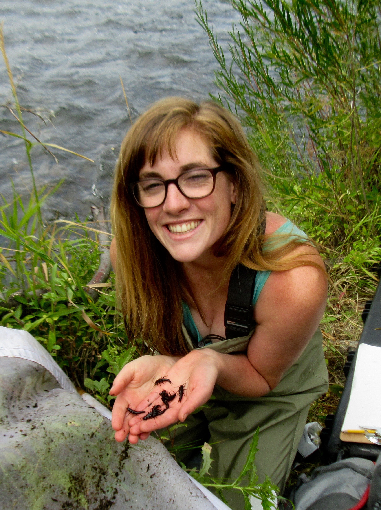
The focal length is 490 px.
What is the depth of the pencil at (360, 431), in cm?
71.9
